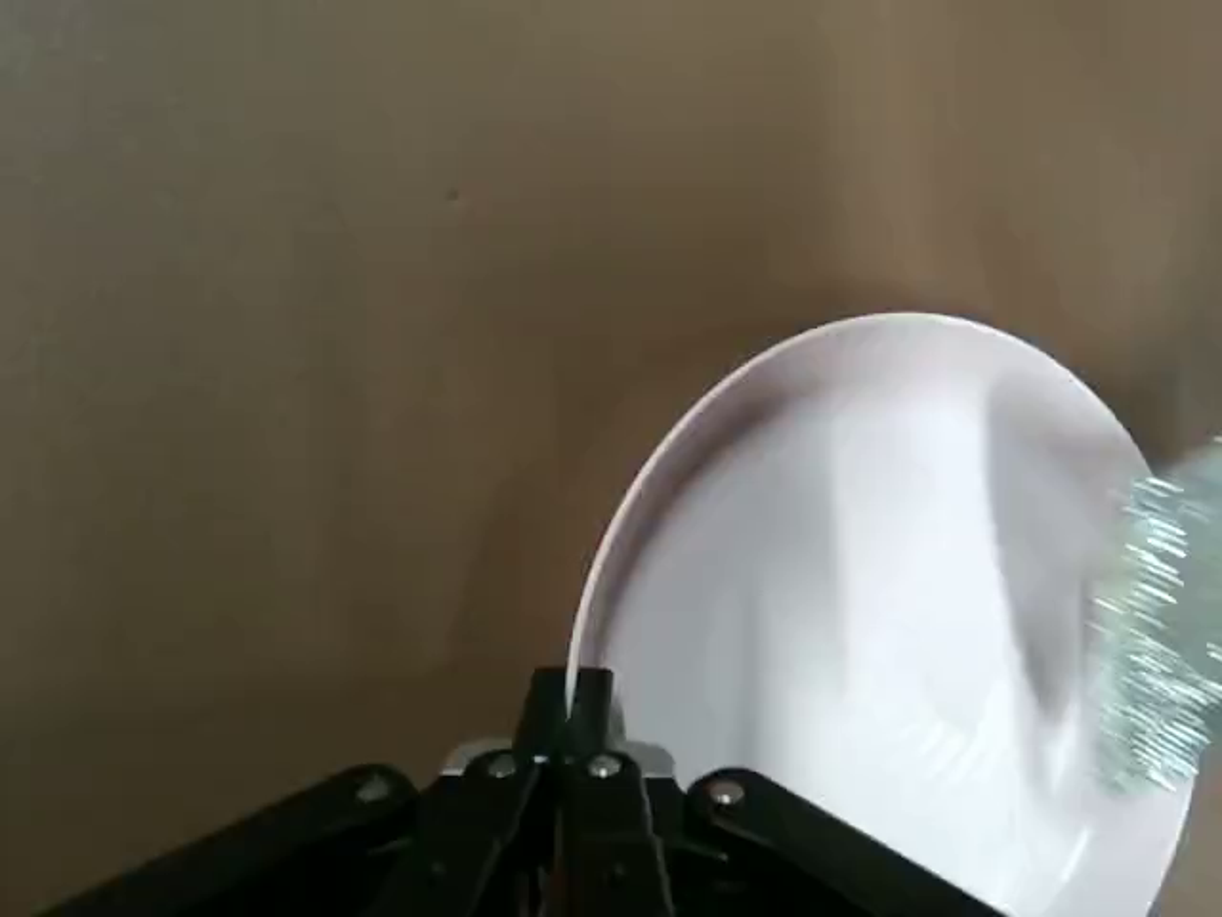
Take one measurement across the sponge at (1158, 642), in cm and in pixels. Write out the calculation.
Actual size ≈ 8.1 cm
Endpoints: (1158, 474), (1158, 784)
Apparent size = 784 - 474 = 310 px
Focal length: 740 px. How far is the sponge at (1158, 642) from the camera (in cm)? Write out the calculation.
Depth = focal length * actual size / apparent size = 740 * 8.1 / 310 = 19.3 cm
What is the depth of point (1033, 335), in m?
0.223
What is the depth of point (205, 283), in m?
0.145
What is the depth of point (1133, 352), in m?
0.238
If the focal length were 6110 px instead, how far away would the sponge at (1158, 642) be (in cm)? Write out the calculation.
Depth = focal length * actual size / apparent size = 6110 * 8.1 / 310 = 159.6 cm
